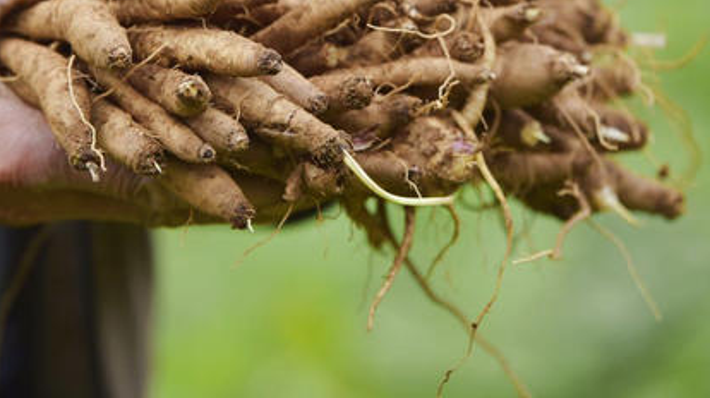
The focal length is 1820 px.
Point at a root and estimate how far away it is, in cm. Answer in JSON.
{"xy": [499, 271], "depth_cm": 66.2}
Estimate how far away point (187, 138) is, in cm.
67.1
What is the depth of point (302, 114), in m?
0.67
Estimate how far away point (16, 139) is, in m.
0.71
